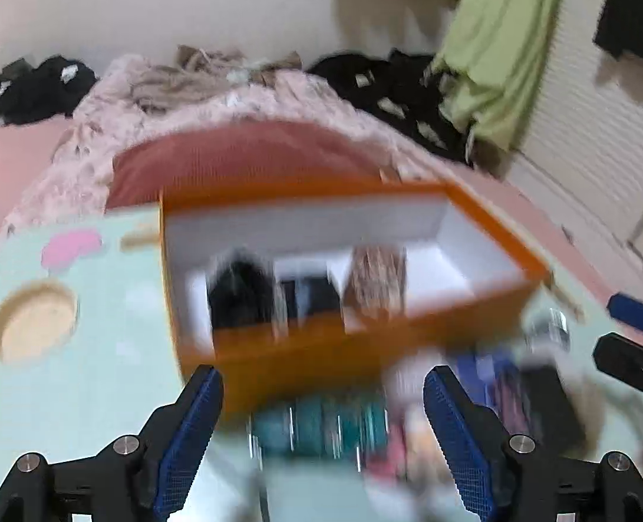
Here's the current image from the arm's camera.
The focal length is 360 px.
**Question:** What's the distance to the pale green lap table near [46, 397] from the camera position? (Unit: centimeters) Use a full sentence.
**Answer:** Relative to the camera, the pale green lap table near [46, 397] sits at a depth of 15.3 cm.

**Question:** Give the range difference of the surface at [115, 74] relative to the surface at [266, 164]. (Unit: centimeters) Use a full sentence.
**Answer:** The additional distance from the camera to the surface at [115, 74], beyond the surface at [266, 164], is 51.7 cm.

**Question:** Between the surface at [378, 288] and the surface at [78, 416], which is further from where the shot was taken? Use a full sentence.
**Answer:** Checking the surface at [78, 416] against the surface at [378, 288], the farther from the camera turns out to be the surface at [378, 288].

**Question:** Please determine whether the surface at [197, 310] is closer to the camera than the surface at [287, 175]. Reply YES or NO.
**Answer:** YES

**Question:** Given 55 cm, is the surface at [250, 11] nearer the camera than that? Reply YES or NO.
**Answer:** NO

